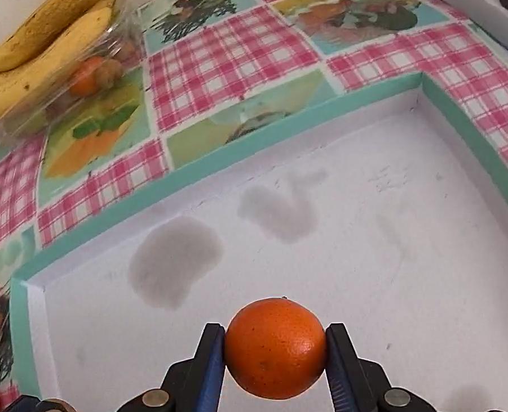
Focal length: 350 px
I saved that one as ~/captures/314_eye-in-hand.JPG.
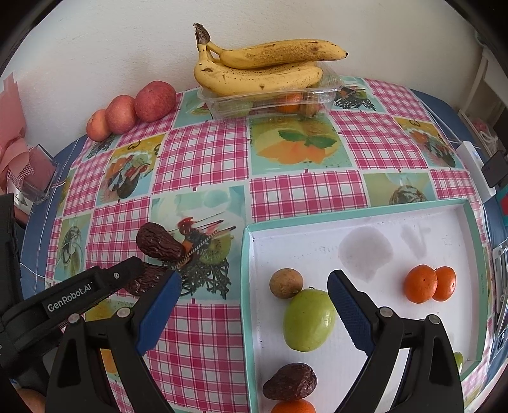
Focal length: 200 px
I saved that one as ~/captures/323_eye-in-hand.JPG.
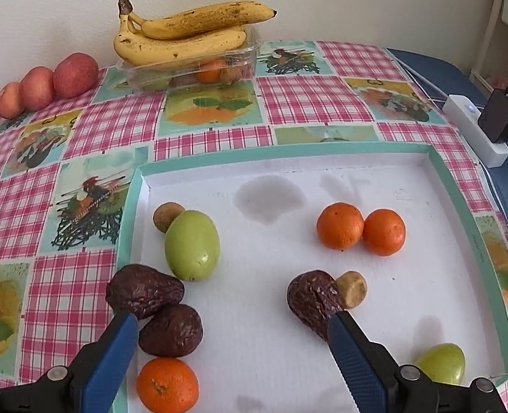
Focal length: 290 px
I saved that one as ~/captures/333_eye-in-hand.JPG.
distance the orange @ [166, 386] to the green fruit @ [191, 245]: 9 centimetres
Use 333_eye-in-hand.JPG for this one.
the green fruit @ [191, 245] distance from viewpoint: 18 centimetres
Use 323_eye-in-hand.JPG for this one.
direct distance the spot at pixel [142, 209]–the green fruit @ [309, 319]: 21 centimetres
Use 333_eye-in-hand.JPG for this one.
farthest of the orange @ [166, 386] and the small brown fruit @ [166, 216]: the small brown fruit
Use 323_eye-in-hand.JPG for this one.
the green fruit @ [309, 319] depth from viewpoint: 12 centimetres
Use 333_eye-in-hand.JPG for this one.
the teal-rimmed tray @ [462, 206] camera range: 21 centimetres
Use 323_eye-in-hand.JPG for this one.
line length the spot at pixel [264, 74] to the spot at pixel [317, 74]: 7 centimetres
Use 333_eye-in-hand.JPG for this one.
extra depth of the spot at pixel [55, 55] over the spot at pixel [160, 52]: 9 centimetres
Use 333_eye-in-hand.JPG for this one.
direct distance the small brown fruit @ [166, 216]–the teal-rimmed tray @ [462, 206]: 26 centimetres
